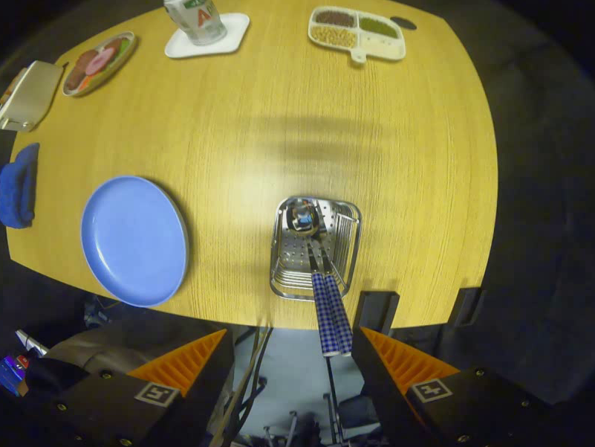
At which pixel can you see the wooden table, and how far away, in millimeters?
[273, 126], 303 millimeters

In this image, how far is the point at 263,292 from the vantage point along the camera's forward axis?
0.332 metres

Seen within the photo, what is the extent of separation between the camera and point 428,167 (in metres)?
0.305

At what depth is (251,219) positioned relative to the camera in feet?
1.046

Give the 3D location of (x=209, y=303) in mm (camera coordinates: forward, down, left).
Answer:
(336, 139, 134)

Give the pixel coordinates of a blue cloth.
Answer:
(18, 186)

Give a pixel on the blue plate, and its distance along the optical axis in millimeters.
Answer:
(134,239), 316 millimeters

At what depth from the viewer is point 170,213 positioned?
30.6 cm

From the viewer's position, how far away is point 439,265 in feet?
1.059

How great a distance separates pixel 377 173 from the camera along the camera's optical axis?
308 millimetres

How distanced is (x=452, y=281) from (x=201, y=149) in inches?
17.48

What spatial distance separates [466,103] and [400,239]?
303mm

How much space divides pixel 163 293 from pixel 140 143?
0.879ft

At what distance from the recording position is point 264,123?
0.302m

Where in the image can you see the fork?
(342, 312)

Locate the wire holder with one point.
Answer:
(316, 249)

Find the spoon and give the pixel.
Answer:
(319,290)

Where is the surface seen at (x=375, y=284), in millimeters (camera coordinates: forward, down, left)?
(327, 99, -113)

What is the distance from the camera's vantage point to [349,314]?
33.7 cm

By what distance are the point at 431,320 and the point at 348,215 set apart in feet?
0.836
